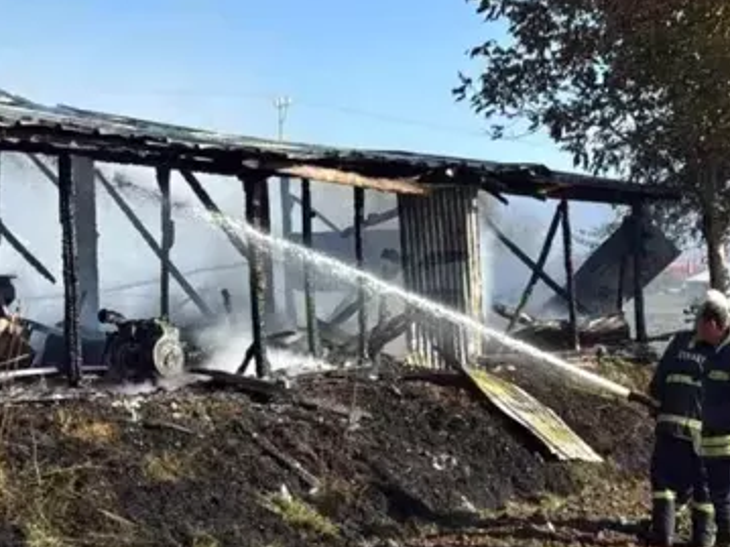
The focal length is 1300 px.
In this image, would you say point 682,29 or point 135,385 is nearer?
point 135,385

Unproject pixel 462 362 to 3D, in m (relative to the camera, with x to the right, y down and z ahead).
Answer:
(1.05, 0.96, 13.92)

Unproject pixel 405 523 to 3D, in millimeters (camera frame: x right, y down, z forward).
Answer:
(283, 1732, 8943)

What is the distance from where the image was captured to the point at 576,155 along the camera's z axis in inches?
675

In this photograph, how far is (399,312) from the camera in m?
14.6

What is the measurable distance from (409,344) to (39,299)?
4.88 m

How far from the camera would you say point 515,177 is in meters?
14.7

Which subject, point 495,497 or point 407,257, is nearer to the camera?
point 495,497

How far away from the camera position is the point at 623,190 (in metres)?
16.2

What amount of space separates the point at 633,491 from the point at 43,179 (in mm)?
8448

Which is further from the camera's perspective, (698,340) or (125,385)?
(125,385)

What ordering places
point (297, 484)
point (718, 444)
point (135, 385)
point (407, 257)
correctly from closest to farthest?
point (718, 444)
point (297, 484)
point (135, 385)
point (407, 257)

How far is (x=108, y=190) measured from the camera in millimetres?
13385

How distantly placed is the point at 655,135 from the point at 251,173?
6.15 meters

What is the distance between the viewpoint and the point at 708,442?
757 cm

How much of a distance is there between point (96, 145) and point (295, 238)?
230 inches

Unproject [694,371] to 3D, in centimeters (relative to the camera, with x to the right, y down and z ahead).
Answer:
(202, 60, 787)

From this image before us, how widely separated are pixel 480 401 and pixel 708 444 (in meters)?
3.89

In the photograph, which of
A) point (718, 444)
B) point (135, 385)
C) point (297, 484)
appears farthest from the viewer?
point (135, 385)

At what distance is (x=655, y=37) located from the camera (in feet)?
48.2

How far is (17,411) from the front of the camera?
28.4 feet

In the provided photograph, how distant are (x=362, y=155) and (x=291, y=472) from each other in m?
4.76

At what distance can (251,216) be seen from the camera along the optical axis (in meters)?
12.2
